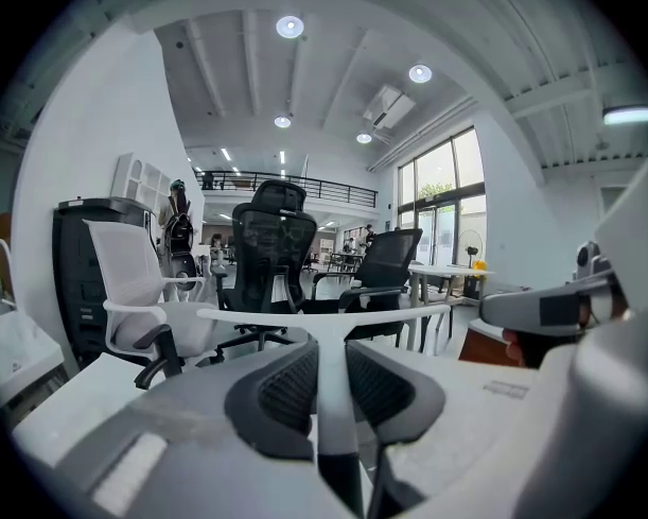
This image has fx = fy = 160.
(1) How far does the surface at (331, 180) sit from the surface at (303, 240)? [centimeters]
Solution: 528.0 cm
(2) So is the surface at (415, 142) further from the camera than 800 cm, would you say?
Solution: no
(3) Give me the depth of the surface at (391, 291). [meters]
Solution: 0.702 m
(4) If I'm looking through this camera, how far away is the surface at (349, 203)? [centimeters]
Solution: 560.9 cm
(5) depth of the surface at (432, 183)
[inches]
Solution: 154.7 in
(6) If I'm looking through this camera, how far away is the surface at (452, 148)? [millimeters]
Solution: 3024 mm
